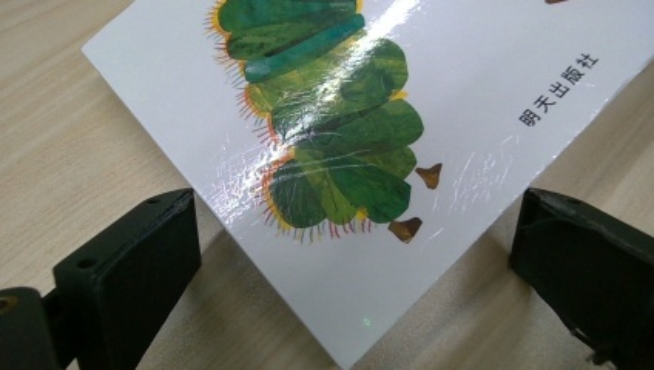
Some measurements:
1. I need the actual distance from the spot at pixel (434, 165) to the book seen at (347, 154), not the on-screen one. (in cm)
Approx. 2.3 centimetres
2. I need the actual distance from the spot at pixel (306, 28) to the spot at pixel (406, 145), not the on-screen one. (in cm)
Approx. 4.8 centimetres
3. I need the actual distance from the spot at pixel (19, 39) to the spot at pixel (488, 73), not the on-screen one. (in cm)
Approx. 17.8 centimetres
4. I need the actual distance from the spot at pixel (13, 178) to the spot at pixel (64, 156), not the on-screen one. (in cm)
Approx. 1.6 centimetres
